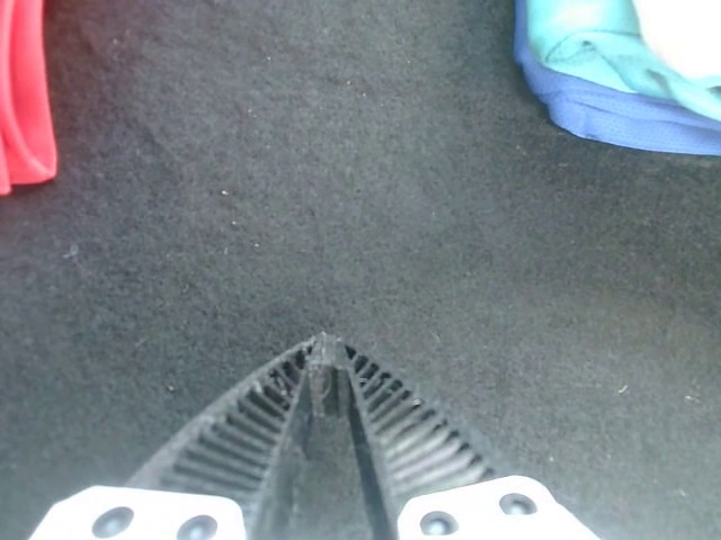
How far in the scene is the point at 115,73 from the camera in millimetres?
156

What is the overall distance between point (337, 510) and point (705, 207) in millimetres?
143

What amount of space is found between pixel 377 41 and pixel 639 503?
15.6cm

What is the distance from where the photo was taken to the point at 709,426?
0.15 meters

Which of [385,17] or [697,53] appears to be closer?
[697,53]

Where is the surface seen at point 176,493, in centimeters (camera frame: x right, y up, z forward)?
(-2.6, -3.4, 7.6)

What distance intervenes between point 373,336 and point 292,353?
1.22 inches

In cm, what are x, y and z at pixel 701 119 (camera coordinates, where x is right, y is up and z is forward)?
(10.4, 4.3, 15.4)

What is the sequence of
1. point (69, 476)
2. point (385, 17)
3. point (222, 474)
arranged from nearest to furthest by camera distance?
point (222, 474) → point (69, 476) → point (385, 17)

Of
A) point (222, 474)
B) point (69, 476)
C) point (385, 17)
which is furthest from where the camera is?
point (385, 17)

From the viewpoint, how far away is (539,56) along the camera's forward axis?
0.463 ft

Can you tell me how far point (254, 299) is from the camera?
0.474 feet

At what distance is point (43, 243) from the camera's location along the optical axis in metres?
0.14

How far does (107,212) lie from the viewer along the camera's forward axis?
0.15 metres

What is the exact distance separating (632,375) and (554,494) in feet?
0.13

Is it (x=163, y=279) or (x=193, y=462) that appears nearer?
(x=193, y=462)

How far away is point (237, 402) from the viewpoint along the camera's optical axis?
0.338 feet

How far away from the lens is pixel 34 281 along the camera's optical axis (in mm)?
142

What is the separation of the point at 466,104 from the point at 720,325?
101 millimetres

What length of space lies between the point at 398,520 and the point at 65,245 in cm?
11.9

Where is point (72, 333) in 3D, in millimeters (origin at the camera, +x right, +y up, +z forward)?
(-76, -20, 140)

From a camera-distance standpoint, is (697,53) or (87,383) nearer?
(697,53)

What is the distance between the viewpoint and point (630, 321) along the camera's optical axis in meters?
0.15
